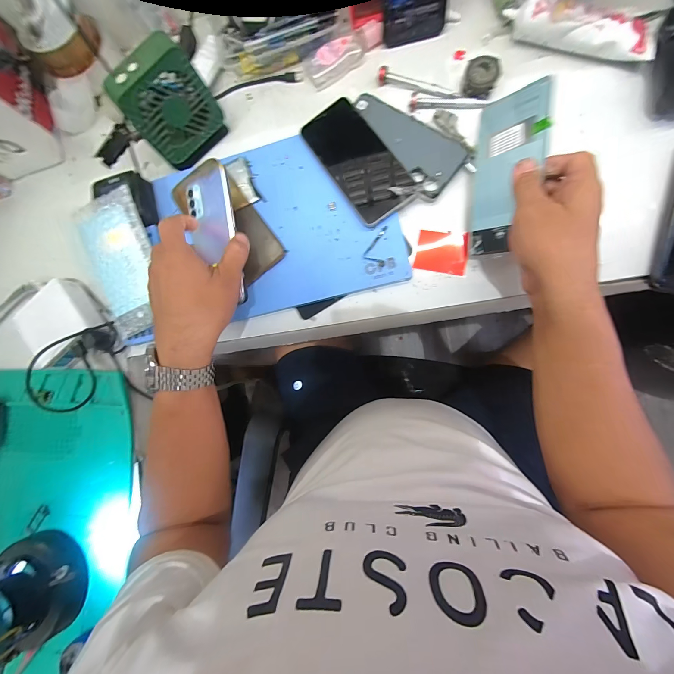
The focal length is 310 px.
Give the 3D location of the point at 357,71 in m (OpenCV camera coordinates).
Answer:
(0.027, -0.352, 0.412)

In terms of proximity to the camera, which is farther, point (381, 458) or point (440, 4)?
point (440, 4)

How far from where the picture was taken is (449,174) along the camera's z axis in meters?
0.36

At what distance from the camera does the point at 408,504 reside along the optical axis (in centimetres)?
25.1

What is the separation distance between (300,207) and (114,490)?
1.453 ft

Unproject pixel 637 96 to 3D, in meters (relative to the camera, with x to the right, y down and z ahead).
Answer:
(0.341, -0.273, 0.353)

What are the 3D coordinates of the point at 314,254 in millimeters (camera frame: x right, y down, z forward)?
(-28, -102, 385)

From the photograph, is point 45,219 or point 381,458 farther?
point 45,219

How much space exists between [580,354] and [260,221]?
1.216 ft

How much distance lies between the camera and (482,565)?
192mm

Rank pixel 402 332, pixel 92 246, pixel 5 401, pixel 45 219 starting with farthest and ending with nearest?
pixel 402 332 → pixel 45 219 → pixel 5 401 → pixel 92 246

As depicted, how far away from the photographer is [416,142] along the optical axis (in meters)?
0.37

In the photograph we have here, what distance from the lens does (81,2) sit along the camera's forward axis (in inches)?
15.91

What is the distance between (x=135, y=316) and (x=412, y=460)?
37.1 cm

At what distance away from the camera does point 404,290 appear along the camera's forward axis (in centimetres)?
36.9

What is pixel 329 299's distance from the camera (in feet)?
1.25

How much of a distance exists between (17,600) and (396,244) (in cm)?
50.6

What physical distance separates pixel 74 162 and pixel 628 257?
2.455 feet

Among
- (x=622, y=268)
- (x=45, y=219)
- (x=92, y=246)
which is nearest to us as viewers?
(x=622, y=268)

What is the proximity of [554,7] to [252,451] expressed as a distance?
2.224 ft

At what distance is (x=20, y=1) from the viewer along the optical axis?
0.38 metres

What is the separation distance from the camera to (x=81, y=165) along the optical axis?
1.523ft

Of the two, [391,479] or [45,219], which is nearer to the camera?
[391,479]
